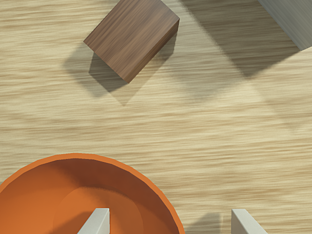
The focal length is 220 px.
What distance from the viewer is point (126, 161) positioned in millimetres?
164

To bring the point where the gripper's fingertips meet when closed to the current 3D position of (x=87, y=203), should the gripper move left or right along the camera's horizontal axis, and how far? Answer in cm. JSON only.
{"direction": "left", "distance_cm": 6.0}

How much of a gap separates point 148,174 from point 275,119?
0.329 feet

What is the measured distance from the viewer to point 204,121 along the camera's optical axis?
0.529 feet

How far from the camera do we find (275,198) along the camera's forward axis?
6.33 inches

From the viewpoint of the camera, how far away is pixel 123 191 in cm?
15.9

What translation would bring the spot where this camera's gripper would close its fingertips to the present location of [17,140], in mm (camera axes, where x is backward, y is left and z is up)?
(-17, 113, 53)

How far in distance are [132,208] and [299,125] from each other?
0.134m

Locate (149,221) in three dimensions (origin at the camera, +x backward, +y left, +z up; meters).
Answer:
(-0.156, 0.005, -0.073)

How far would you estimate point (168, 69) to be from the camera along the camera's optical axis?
161mm

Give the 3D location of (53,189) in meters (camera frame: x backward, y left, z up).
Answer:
(-0.154, 0.071, -0.050)

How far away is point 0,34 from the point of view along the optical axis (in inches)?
6.49

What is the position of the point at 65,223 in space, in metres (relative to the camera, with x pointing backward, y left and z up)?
(-0.163, 0.067, -0.078)

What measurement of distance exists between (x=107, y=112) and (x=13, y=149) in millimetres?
76

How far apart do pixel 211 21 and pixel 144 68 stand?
5.9cm

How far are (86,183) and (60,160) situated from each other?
0.041 m

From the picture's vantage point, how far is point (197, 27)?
0.160 metres

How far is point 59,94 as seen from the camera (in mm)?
164

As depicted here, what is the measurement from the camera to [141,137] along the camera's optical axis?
6.42 inches

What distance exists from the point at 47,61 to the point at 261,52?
155 mm

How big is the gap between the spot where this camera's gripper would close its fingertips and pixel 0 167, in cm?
13.2
